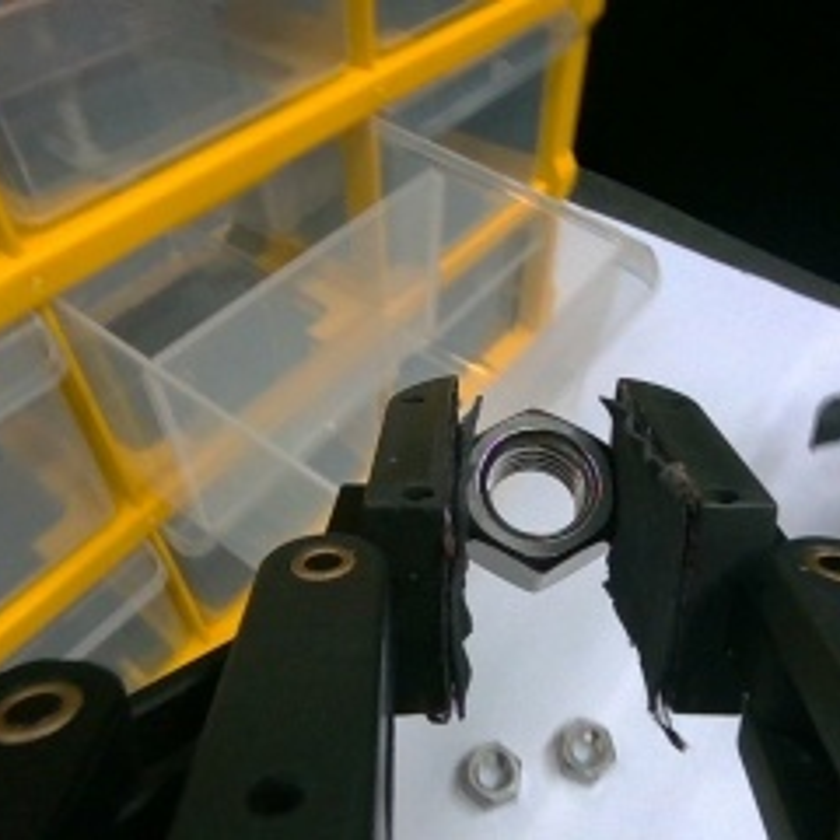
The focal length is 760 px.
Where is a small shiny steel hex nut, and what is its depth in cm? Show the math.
Position in the image: (495, 764)
Opposite edges: (470, 754), (512, 796)
Apparent size = √((512 − 470)² + (796 − 754)²) = 59 px
True size ≈ 2.2 cm
Depth = focal length × true size / apparent size = 760 × 2.2 / 59 = 28.3 cm
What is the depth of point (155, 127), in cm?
19.0
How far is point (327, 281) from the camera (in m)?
0.219
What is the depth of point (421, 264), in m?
0.257
